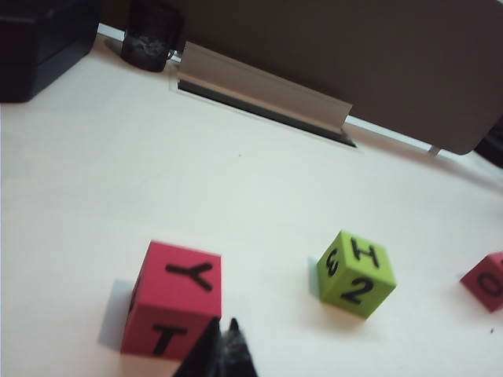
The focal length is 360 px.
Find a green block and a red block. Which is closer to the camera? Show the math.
Green block: at (355, 274), depth: about 31.3 cm
Red block: at (177, 294), depth: about 21.3 cm
Comparison: 21.3 < 31.3
Closer to the camera: red block
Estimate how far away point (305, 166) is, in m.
0.559
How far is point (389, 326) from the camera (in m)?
0.346
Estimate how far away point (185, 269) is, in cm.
23.1
